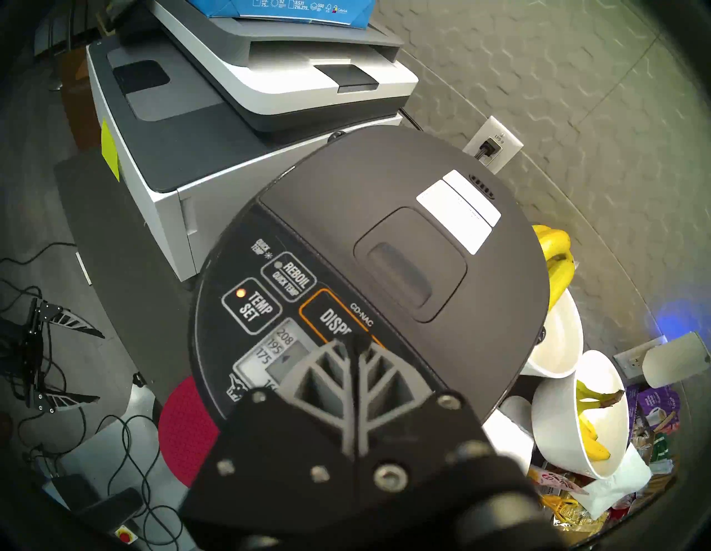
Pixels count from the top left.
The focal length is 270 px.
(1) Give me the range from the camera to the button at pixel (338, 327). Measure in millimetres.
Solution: Roughly 121 millimetres
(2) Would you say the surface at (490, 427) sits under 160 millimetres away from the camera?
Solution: No
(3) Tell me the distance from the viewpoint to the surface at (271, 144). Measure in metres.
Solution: Roughly 0.298 metres
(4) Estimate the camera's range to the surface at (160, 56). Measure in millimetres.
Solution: Roughly 315 millimetres
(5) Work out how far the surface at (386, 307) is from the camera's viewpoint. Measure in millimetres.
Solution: Roughly 132 millimetres
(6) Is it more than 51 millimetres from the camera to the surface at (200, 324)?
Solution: Yes
